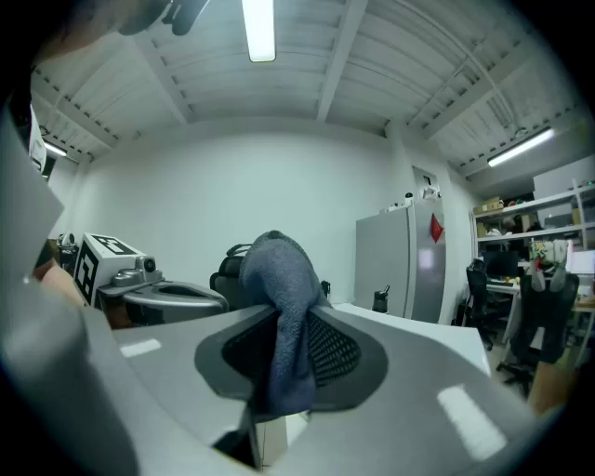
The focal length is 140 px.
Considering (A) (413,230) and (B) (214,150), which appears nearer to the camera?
(A) (413,230)

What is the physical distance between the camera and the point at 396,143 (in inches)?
51.81

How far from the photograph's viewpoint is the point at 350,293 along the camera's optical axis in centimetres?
122.2

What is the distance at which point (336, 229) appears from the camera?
1271 mm

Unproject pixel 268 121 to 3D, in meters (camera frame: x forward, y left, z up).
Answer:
(1.336, 0.331, 1.325)

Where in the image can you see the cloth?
(283, 279)

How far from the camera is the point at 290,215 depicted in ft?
4.094

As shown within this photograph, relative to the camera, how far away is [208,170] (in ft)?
4.004

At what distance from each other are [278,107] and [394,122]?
4.849ft

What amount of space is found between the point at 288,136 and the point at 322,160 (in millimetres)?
463

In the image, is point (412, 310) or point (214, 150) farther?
point (214, 150)

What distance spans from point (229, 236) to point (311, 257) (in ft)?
2.502

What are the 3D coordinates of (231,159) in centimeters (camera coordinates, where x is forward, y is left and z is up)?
(125.2, 67.3, 78.3)

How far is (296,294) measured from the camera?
95mm

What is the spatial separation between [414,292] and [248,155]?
1.735m

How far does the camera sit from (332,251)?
4.091 ft

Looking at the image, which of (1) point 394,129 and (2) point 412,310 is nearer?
(2) point 412,310

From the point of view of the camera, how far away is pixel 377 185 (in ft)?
4.480
